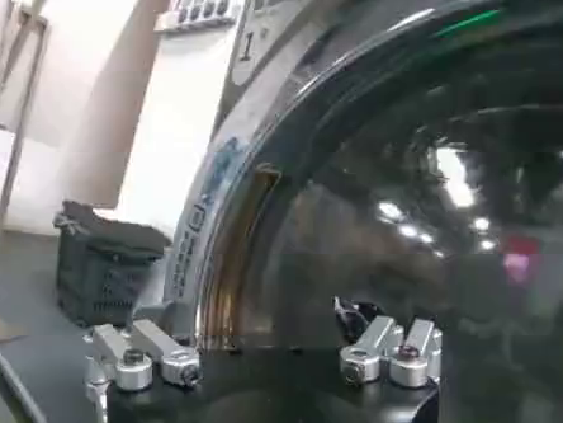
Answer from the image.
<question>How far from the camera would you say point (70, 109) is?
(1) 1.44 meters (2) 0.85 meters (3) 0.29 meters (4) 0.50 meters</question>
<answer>(1)</answer>
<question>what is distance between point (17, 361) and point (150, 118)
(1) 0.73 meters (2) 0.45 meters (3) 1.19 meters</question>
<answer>(3)</answer>
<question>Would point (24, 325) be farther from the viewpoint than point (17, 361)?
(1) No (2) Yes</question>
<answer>(2)</answer>
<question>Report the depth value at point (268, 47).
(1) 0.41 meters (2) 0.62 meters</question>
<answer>(1)</answer>
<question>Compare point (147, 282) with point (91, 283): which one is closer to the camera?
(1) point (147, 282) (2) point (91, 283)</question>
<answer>(2)</answer>
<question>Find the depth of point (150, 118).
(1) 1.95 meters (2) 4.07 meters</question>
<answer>(1)</answer>
